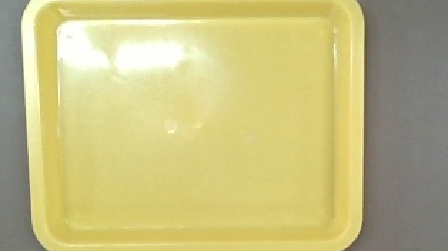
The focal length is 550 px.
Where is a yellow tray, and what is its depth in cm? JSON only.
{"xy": [194, 113], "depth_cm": 57.3}
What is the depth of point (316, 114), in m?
0.575
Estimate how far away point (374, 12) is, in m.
0.564
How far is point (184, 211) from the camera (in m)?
0.585
